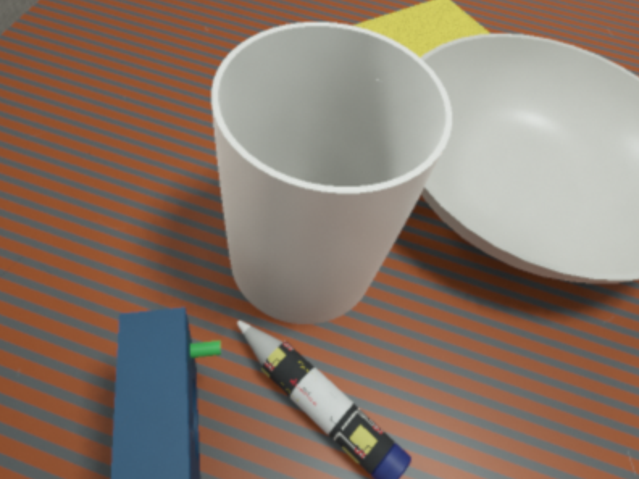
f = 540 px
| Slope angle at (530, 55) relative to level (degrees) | 65 deg |
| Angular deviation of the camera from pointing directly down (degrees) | 33 deg |
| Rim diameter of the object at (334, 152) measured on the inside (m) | 0.092 metres |
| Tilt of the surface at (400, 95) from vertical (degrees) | 2 deg |
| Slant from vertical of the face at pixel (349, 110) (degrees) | 2 deg |
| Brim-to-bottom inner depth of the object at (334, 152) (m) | 0.123 metres |
